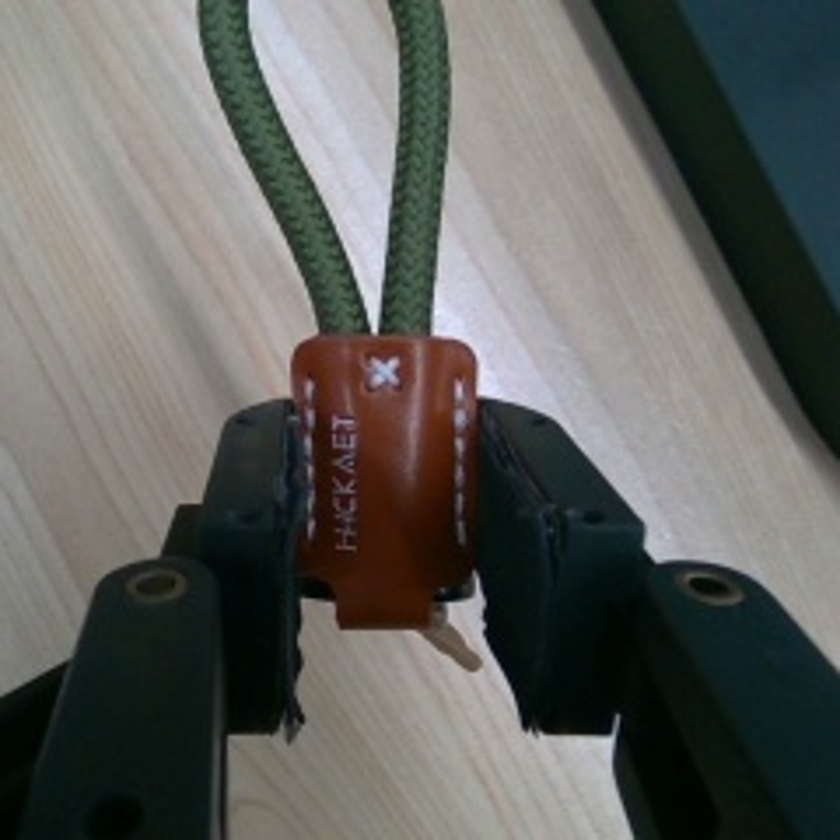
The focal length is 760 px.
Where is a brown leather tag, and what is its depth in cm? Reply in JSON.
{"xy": [379, 386], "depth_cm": 8.2}
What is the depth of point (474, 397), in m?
0.087
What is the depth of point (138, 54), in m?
0.201
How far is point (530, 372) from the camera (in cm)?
20.0
